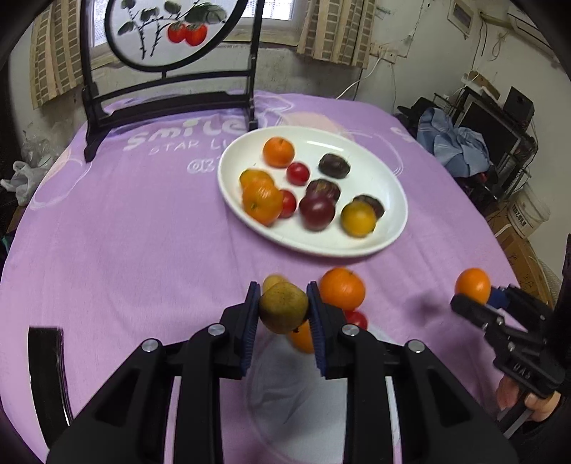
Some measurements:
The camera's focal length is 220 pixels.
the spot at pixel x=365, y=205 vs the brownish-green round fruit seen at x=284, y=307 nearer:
the brownish-green round fruit seen at x=284, y=307
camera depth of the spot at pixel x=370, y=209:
9.1 inches
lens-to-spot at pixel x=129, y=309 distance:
6.4 inches
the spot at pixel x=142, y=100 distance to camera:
15.6 inches
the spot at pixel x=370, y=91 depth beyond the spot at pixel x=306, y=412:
33.1 inches
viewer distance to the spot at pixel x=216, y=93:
14.1 inches
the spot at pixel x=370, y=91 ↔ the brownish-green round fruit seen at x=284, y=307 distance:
51.8 inches
